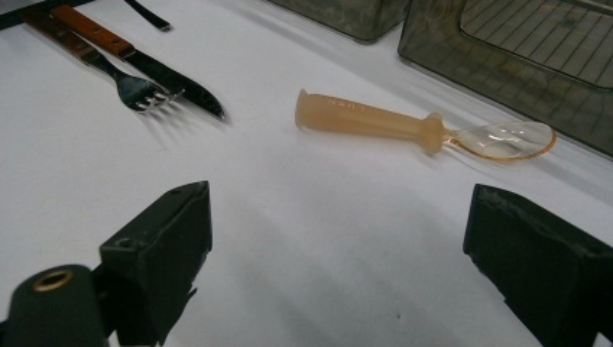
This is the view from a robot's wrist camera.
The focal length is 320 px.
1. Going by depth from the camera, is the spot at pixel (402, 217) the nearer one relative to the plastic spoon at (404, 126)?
Yes
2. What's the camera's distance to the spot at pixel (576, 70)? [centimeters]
About 20.3 centimeters
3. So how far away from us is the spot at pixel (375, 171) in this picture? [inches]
About 6.3 inches
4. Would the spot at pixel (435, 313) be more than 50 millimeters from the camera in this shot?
Yes
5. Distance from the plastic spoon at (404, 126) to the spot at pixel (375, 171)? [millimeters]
About 30 millimeters
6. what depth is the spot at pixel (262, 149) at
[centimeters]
About 17.0 centimeters
